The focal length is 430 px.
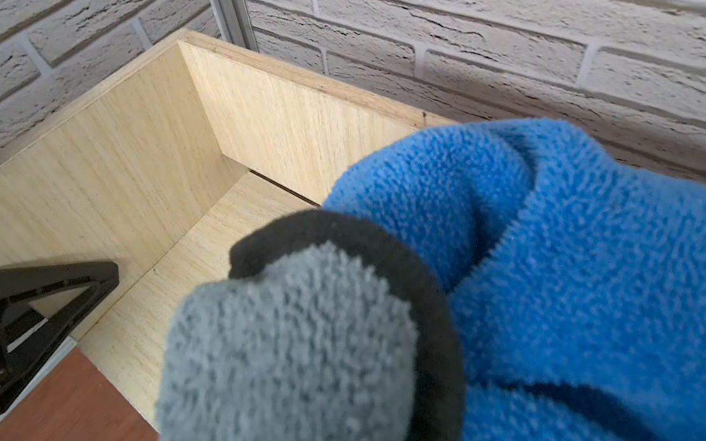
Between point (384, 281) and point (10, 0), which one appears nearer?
point (384, 281)

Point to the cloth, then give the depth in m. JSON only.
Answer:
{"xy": [585, 302], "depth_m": 0.068}

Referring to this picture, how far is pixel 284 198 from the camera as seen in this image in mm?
309

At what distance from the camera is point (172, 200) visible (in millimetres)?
287

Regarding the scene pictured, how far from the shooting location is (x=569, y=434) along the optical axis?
2.68 inches

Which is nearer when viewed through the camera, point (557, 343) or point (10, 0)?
point (557, 343)

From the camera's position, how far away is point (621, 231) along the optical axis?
68 mm

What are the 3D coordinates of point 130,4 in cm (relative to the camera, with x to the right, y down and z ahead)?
(-27.3, -24.9, 51.1)

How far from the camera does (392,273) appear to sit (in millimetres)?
62

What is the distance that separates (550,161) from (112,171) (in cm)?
24.6

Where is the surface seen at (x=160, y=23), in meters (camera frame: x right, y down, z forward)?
(-0.256, -0.245, 0.552)

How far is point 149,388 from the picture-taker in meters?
0.251

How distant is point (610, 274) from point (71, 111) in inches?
9.78

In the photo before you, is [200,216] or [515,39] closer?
[200,216]

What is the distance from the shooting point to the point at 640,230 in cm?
6.7

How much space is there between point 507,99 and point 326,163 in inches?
12.25

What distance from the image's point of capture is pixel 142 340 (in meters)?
0.267

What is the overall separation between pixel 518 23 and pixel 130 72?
1.113 feet
